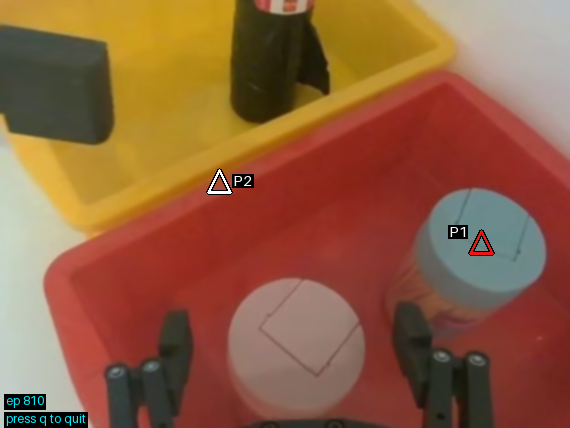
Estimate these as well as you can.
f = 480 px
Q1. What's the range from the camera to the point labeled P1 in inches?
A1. 7.7 inches

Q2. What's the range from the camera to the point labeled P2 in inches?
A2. 8.6 inches

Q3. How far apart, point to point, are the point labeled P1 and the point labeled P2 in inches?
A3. 4.5 inches

